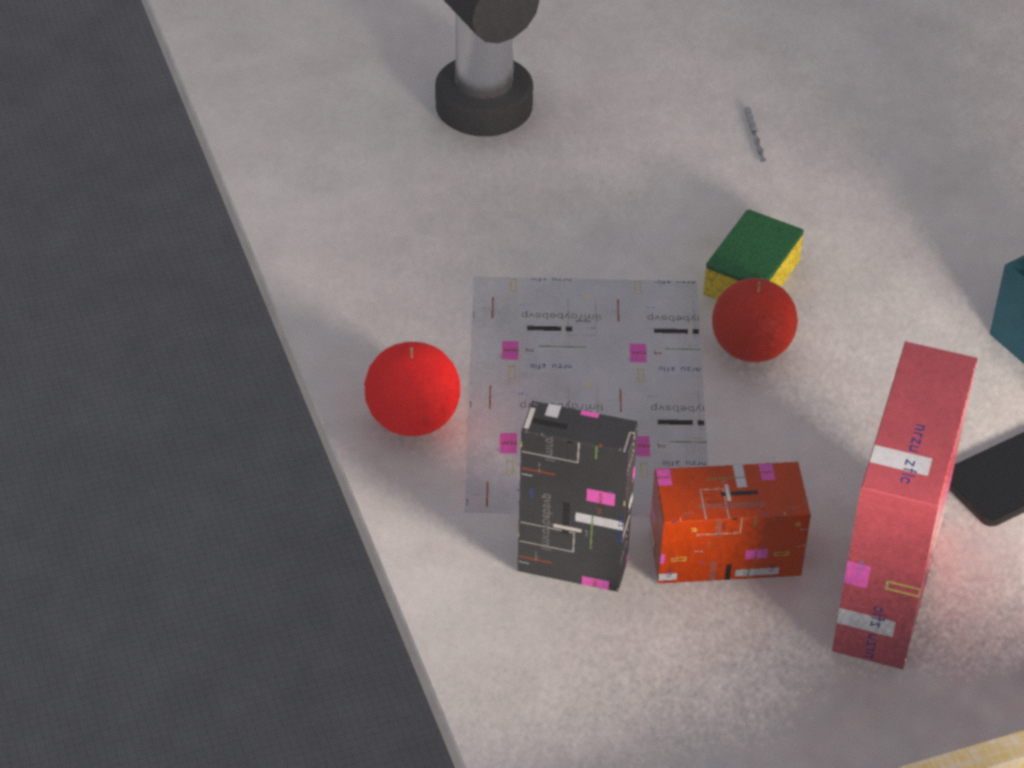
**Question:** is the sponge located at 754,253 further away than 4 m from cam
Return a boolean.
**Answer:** False

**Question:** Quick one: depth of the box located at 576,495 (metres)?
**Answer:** Roughly 1.88 m

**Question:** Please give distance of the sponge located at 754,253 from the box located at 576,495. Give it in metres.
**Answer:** Roughly 0.41 m

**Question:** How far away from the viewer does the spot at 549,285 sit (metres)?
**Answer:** Roughly 2.21 m

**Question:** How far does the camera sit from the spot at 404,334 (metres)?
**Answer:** Roughly 2.16 m

